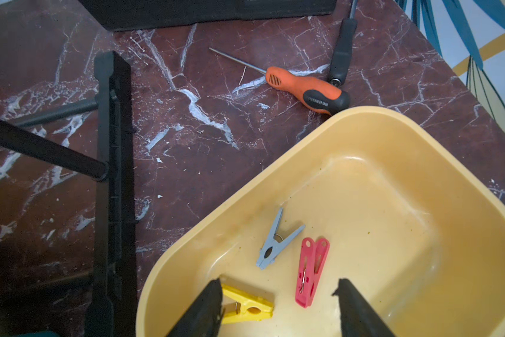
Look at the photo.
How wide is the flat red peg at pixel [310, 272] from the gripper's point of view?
~2.1 centimetres.
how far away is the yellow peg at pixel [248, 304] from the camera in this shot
~17.5 centimetres.
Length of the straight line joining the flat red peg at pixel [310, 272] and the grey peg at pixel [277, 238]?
~4.1 centimetres.
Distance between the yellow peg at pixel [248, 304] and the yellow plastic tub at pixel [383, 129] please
~18.3 centimetres.
